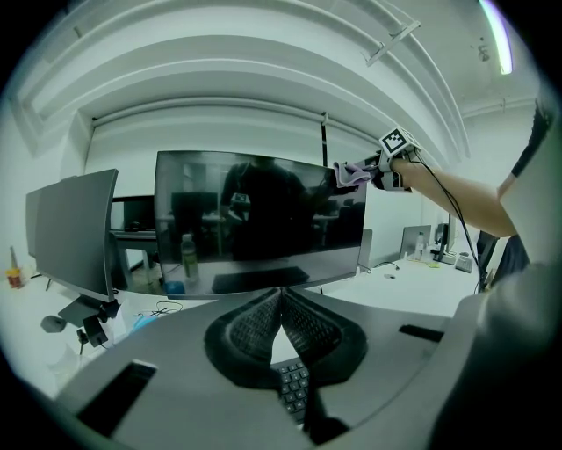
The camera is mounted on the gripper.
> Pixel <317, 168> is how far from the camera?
Close to 36.1 cm.
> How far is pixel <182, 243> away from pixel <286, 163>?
Just about 33.1 cm.
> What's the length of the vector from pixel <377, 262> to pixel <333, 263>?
Best guess: 100.0 cm.
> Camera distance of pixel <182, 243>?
Roughly 27.3 cm from the viewpoint.
